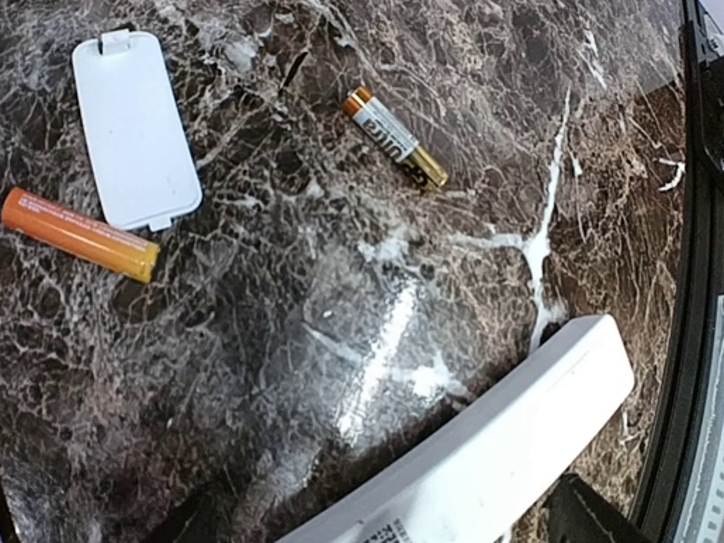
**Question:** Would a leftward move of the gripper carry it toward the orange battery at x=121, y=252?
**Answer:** Yes.

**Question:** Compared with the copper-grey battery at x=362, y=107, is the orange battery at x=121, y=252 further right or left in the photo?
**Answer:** Left.

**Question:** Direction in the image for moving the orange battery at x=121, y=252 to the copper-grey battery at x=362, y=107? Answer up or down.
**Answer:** Up.

